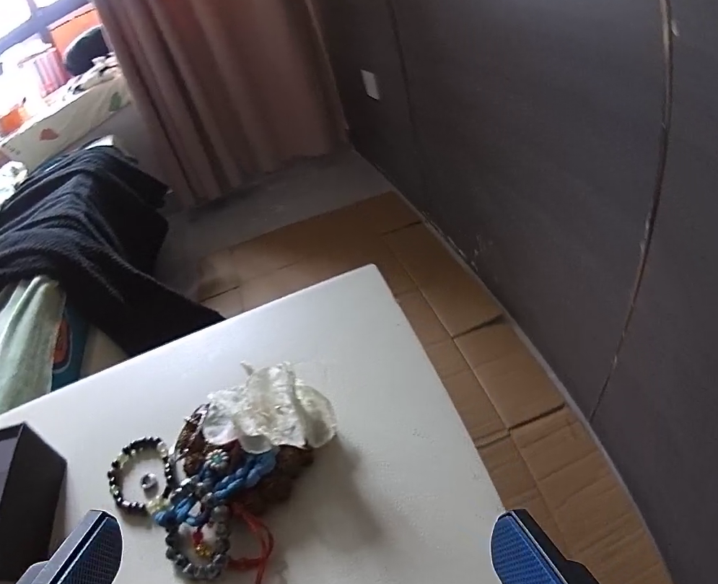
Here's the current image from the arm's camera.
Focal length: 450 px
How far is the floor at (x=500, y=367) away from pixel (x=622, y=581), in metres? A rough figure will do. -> around 0.46 metres
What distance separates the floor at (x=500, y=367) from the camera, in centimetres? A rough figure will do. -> around 82 centimetres
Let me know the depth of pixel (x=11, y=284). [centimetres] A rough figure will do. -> around 60 centimetres
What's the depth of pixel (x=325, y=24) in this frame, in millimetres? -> around 1360 millimetres
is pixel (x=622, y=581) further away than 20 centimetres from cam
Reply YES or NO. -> YES
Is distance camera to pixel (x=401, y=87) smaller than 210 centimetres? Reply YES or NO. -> YES
